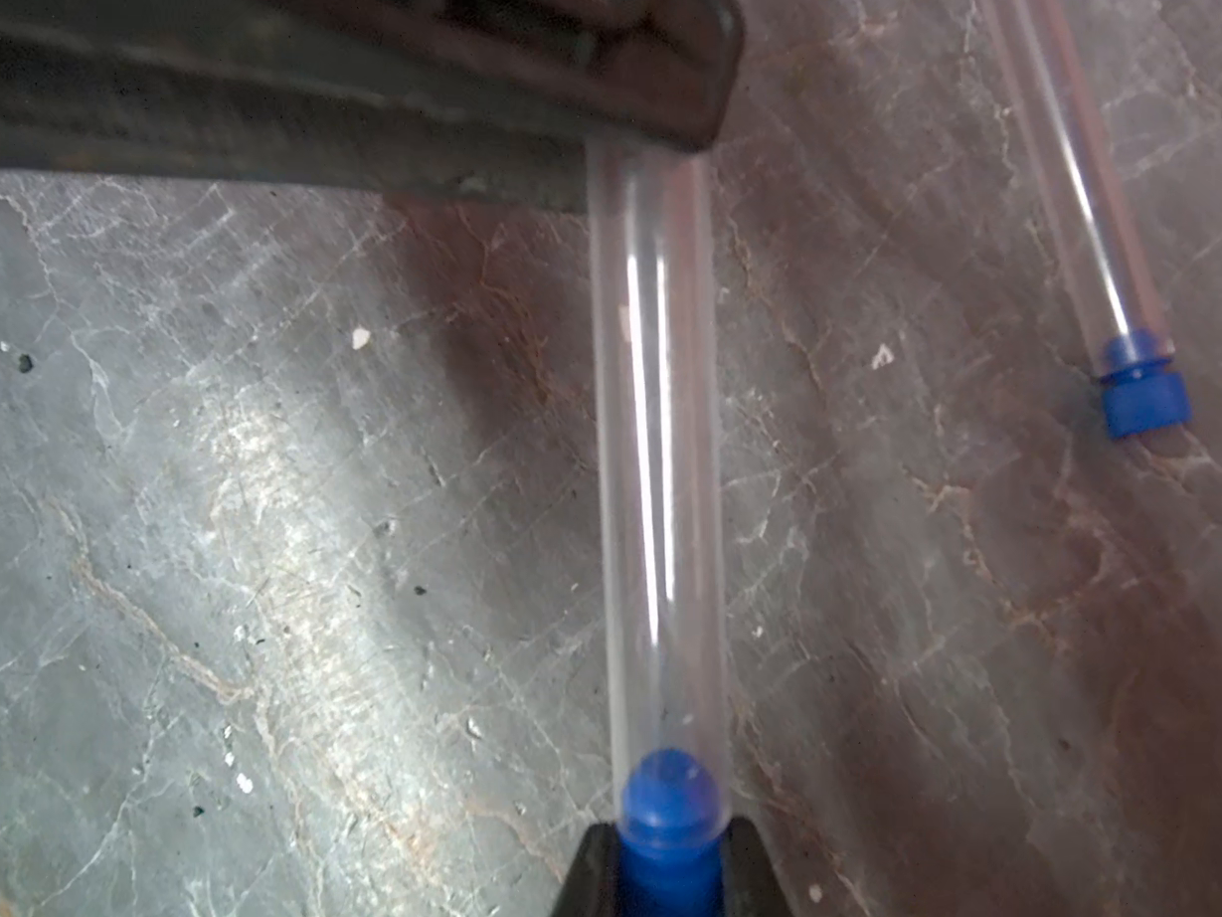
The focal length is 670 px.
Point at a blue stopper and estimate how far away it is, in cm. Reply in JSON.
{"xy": [672, 801], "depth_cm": 8.8}
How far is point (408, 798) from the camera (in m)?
0.148
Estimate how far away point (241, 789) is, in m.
0.148
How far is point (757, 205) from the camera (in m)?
0.164
